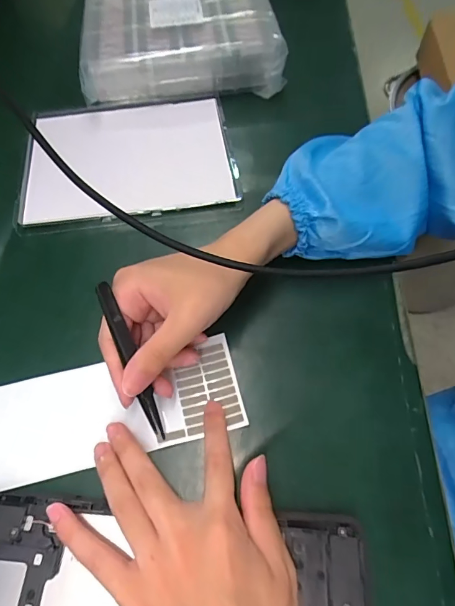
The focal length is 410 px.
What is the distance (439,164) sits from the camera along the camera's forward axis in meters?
0.335

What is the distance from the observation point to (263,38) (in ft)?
1.423

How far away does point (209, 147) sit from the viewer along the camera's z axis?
0.450 m

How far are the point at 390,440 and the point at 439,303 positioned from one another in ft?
3.329

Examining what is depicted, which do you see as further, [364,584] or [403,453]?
[403,453]

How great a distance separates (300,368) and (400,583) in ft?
0.458

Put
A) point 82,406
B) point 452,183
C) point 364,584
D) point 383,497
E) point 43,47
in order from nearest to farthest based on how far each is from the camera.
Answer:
point 364,584
point 383,497
point 82,406
point 452,183
point 43,47

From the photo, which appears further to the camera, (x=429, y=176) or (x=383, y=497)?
(x=429, y=176)

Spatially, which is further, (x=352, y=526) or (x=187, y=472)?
(x=187, y=472)

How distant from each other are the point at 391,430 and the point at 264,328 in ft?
0.380

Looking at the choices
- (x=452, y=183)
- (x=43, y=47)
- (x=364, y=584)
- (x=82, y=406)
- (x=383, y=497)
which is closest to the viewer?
(x=364, y=584)

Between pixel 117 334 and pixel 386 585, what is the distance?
0.220 metres

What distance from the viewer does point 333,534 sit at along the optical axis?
0.806ft

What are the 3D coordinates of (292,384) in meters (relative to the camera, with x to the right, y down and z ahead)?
(0.048, 0.060, 0.307)

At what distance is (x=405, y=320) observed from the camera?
1.091 ft

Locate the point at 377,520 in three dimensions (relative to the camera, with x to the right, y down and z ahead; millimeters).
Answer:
(93, 136, 262)

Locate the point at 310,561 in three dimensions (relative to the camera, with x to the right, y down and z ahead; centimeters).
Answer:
(4.7, 14.8, 24.0)

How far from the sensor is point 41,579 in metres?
0.237

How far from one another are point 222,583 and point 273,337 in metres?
0.171

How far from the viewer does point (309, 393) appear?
0.303m

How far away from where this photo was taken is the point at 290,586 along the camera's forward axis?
0.217 m

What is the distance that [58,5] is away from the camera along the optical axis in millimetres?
765

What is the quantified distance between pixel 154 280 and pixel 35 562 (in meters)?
0.180
